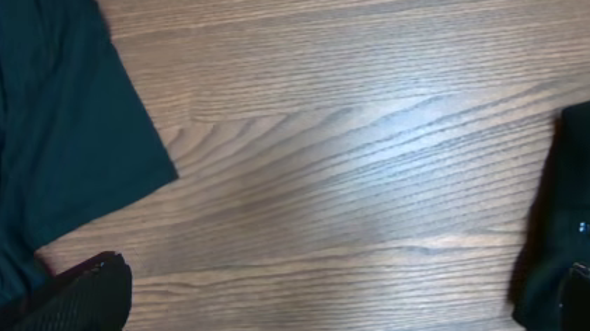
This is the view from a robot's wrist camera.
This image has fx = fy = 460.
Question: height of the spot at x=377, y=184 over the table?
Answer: It's 0 mm up.

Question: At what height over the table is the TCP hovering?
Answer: The drop is 299 mm.

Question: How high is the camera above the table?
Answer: It's 398 mm up.

